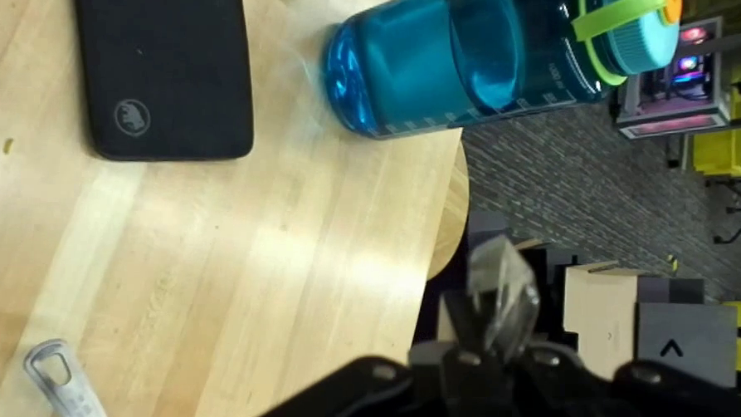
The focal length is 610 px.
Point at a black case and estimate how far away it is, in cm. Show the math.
Location: (161, 18)
Edge pixels: (84, 68), (248, 60)
Size in pixels = sqrt((248 - 84)^2 + (68 - 60)^2) = 164 px
True size ≈ 9.1 cm
Depth = focal length * true size / size in pixels = 610 * 9.1 / 164 = 33.8 cm
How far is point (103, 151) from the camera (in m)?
0.301
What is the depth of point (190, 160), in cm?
34.0
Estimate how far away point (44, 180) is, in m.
0.290
